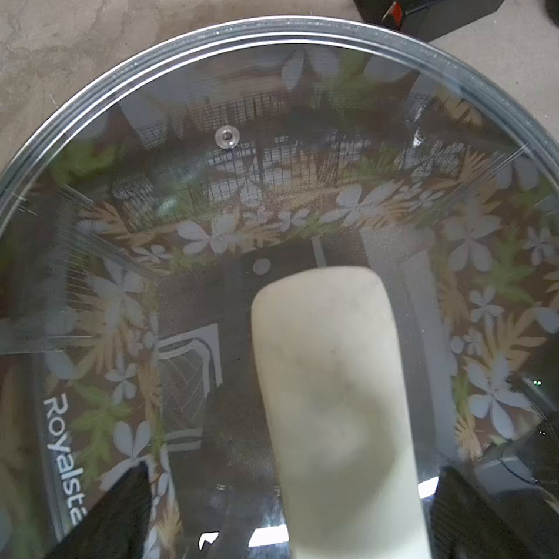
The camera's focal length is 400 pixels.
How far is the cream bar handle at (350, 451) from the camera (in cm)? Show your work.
True size ~ 3.8 cm
Opposite edges: (274, 464), (412, 442)
Size in pixels = sqrt((412 - 274)**2 + (464 - 442)**2) = 140 px
Depth = focal length * true size / size in pixels = 400 * 3.8 / 140 = 10.9 cm
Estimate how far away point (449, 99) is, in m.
0.199
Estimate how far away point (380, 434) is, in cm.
10.8
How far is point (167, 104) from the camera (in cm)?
19.6
